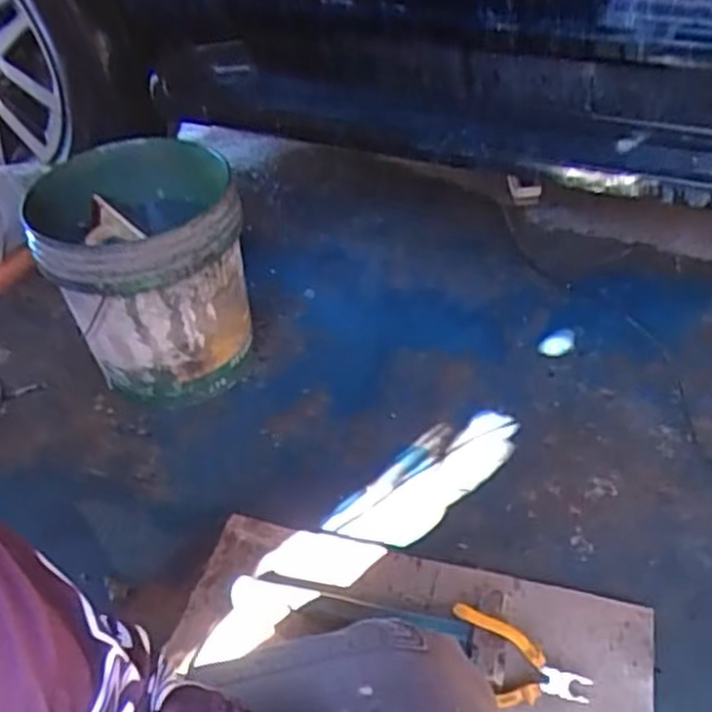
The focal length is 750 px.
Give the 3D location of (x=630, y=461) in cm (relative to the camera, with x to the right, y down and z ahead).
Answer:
(39.3, 15.1, 107.3)

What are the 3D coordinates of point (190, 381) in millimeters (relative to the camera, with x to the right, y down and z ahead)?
(-254, 40, 1151)

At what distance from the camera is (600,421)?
114.1 centimetres

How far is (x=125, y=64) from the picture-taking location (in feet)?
4.00

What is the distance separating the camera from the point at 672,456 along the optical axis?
108.2 cm

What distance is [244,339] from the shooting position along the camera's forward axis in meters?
1.20

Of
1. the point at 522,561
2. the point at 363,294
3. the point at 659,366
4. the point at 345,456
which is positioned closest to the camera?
the point at 522,561

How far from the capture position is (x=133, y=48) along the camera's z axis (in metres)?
1.19

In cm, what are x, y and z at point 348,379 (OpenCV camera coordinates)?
(-1.2, 3.9, 122.0)

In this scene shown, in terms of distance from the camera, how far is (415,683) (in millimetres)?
376

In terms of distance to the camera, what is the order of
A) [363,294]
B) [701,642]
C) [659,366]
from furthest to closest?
[363,294], [659,366], [701,642]

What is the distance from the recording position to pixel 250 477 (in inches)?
43.43

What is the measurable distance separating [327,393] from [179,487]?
0.27 metres

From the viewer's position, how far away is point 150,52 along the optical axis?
1191 millimetres

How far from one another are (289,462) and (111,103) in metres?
0.70

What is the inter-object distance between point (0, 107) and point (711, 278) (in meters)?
1.42

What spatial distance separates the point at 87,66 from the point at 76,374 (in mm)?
516

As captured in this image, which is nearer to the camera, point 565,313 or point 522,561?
point 522,561

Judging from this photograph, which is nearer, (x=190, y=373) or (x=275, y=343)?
(x=190, y=373)

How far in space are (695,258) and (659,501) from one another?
0.71m

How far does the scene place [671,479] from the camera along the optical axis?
104.9 centimetres

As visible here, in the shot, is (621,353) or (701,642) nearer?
(701,642)

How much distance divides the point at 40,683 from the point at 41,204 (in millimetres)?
981
